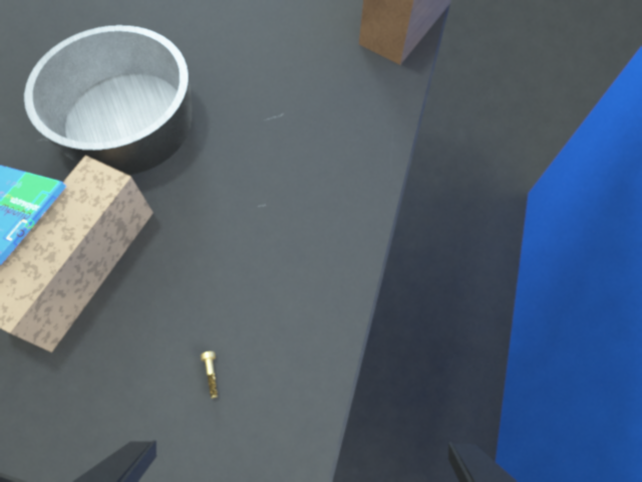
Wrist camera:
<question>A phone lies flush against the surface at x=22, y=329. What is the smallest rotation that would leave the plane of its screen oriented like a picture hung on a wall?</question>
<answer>0°.</answer>
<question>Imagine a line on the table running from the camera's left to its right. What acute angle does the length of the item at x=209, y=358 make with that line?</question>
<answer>76°.</answer>
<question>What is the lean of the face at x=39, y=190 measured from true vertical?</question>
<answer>67°.</answer>
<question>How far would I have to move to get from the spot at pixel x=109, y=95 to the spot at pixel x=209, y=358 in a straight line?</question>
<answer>0.203 m.</answer>
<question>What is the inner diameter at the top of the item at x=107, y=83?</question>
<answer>0.090 m.</answer>
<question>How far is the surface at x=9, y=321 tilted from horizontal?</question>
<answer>1°.</answer>
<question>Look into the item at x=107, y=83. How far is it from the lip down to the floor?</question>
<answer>0.034 m.</answer>
